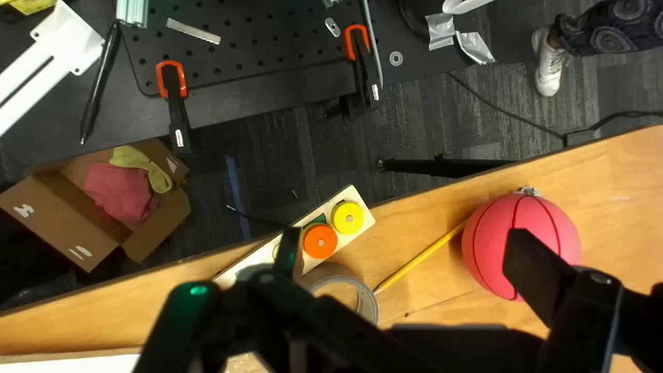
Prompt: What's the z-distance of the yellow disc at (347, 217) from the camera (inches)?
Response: 16.3

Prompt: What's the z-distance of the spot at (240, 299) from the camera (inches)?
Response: 4.4

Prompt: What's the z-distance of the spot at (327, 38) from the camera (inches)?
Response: 18.3

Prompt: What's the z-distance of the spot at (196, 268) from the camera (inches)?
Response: 15.7

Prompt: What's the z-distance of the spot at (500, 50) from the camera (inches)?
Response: 57.4

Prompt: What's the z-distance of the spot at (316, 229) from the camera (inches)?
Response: 15.5

